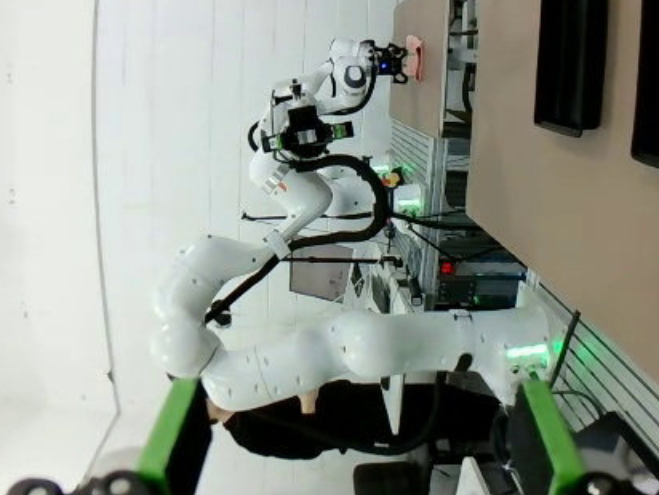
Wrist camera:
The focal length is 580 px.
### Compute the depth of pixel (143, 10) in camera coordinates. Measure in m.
3.291 meters.

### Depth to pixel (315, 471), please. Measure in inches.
136.9 inches.

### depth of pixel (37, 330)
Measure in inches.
149.9 inches.

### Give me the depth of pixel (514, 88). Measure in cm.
84.8 centimeters.

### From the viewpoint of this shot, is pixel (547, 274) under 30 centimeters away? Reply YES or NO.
NO.

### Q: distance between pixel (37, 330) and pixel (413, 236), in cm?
303.5 centimeters.

